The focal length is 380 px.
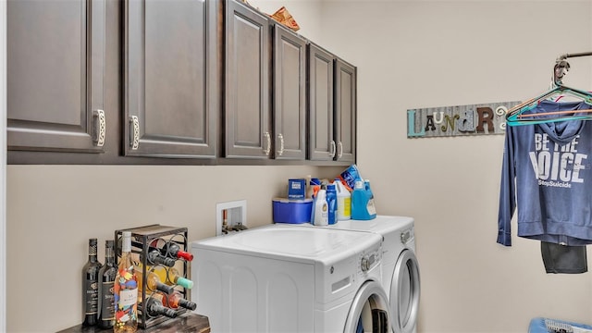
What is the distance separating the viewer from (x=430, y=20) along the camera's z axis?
2727 millimetres

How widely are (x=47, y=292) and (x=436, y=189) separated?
235 centimetres

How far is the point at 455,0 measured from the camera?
104 inches

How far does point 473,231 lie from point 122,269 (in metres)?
2.23

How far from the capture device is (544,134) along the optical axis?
1895 millimetres

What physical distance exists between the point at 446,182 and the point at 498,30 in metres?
1.07

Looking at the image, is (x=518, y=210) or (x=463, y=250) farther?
(x=463, y=250)

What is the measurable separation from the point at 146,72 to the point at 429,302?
8.06 ft

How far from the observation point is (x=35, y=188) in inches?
47.4

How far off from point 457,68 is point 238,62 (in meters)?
1.71

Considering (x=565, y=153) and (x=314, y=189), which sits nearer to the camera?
(x=565, y=153)

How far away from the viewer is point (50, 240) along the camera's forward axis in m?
1.23

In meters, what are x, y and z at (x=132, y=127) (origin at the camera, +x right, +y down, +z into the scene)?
(-0.49, -0.12, 1.14)

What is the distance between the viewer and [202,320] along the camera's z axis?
1400mm

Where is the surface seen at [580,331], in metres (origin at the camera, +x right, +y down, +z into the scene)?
(1.62, 0.94, 2.14)

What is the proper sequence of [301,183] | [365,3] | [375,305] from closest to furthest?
[375,305] → [301,183] → [365,3]

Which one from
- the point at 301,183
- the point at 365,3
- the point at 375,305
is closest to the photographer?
the point at 375,305

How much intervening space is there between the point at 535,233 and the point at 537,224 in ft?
0.16

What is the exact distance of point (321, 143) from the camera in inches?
93.4

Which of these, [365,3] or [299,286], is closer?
[299,286]

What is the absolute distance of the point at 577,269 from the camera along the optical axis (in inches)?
74.1

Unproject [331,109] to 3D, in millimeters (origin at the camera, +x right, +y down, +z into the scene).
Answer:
(237, -379, 2512)

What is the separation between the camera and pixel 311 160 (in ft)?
7.38
